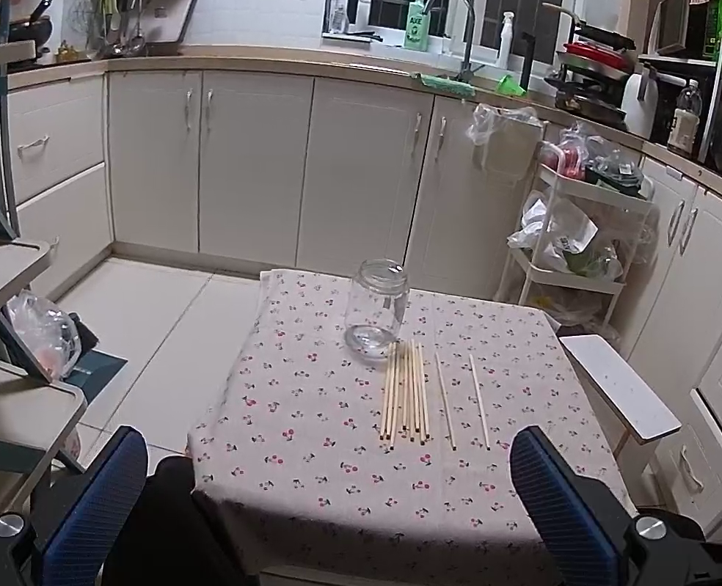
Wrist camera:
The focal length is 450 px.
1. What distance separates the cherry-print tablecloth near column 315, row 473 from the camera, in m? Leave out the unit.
0.48
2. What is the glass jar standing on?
The cloth-covered table.
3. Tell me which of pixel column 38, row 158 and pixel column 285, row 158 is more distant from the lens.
pixel column 285, row 158
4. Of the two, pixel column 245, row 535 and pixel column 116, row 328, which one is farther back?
pixel column 116, row 328
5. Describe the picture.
In a kitchen with pale cabinets, an open glass jar and several thin wooden sticks sit on a table with a patterned cloth, with dark gripper parts at the lower edges.
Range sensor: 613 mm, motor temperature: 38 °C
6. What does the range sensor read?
613 mm
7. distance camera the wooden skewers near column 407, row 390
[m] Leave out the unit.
0.64
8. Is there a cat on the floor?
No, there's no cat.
